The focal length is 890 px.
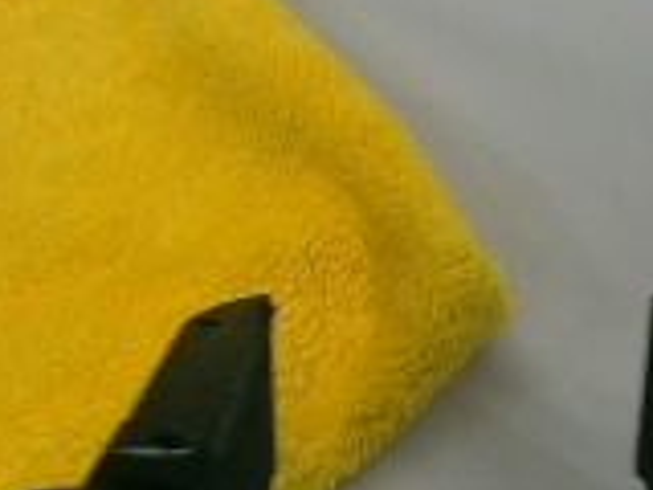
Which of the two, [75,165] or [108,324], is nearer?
[108,324]

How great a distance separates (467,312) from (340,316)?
2.0cm

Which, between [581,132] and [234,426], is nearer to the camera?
[234,426]

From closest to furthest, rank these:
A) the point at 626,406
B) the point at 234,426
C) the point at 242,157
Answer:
the point at 234,426 → the point at 626,406 → the point at 242,157

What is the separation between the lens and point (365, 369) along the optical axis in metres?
0.130

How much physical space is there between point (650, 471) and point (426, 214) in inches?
2.17

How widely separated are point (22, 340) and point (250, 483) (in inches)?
3.43

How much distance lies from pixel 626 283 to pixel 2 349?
0.108 meters

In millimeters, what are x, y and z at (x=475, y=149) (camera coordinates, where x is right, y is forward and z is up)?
(29, 174, 19)

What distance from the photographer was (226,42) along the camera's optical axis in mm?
180

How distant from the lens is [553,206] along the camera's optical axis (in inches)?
6.42

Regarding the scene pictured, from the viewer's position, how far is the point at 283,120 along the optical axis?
0.544 feet

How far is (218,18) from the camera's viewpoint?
0.184 metres

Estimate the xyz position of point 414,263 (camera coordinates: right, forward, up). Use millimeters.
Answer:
(13, 131, -3)

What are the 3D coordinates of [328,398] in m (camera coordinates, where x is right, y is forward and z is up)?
(0.000, 0.131, -0.023)

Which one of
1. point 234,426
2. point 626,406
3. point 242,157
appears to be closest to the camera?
point 234,426

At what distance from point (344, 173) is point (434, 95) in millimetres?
41

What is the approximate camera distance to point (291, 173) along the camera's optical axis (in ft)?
0.530

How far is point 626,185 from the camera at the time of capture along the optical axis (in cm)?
16.3

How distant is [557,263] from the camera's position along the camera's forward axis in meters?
0.156

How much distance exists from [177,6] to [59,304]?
0.070 meters

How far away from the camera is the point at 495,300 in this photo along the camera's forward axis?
0.134 meters
